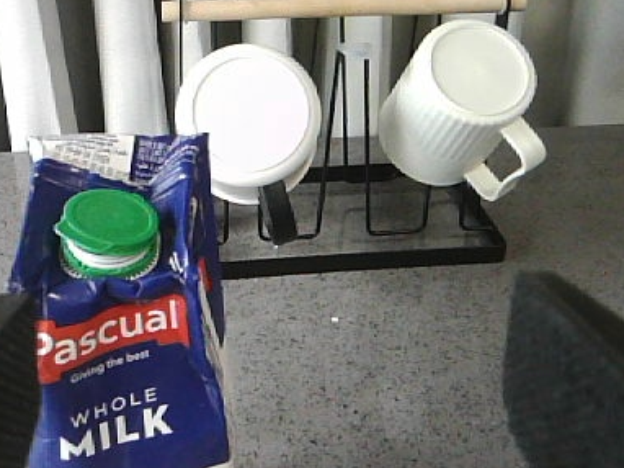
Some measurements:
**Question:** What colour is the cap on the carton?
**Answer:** Green.

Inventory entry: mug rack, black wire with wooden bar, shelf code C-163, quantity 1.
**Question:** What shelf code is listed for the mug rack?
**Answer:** The mug rack's shelf code is C-163.

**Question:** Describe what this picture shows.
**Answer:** A blue carton of Pascual whole milk stands on a speckled grey surface in front of a black wire rack holding two white mugs, with pale curtains behind and dark gripper fingers at the edges.

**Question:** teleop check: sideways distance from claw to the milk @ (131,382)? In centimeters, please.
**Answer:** Probably 4.9cm left.

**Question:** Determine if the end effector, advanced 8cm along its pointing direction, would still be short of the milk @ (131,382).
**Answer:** yes

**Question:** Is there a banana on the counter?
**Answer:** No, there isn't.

